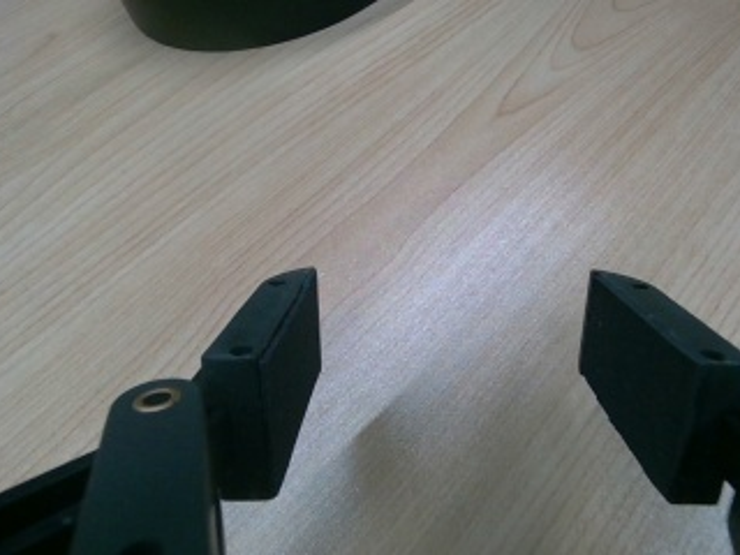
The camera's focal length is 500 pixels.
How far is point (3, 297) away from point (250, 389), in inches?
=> I get 5.4 inches.
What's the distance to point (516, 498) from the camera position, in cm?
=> I'd say 10.4 centimetres.
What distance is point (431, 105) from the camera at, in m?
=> Close to 0.180 metres.
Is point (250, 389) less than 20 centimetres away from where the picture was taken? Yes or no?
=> yes
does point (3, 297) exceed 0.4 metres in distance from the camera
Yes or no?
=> no
